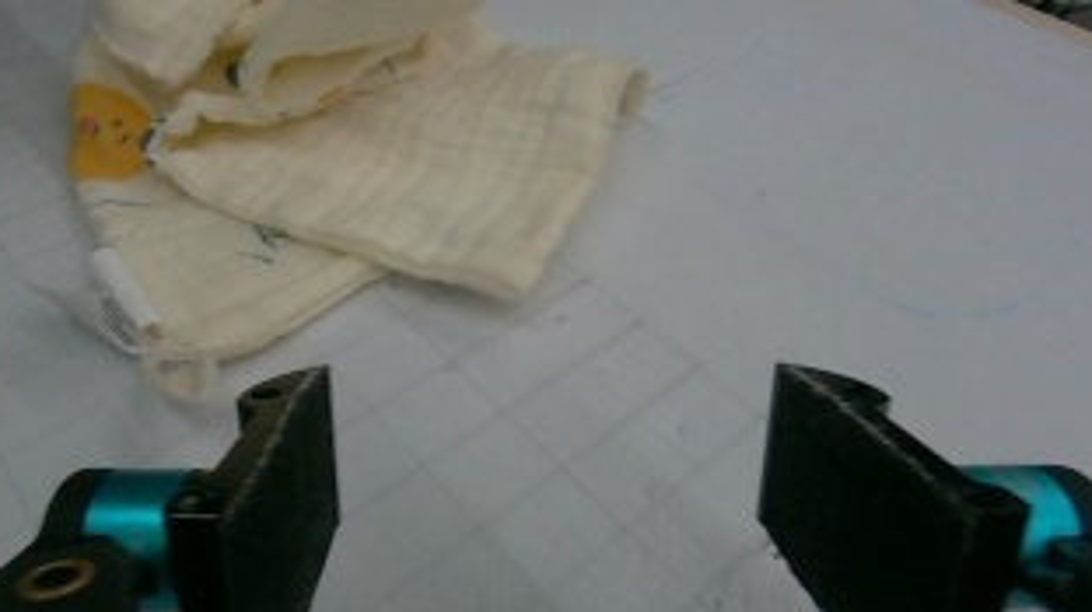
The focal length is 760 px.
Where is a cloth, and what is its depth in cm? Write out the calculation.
Pixel: (351, 131)
Endpoints: (78, 183), (593, 183)
Apparent size = 593 - 78 = 515 px
Real size ≈ 14.5 cm
Depth = focal length · real size / apparent size = 760 · 14.5 / 515 = 21.4 cm
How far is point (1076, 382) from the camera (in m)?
0.191
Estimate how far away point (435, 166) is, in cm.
22.7
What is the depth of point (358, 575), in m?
0.150
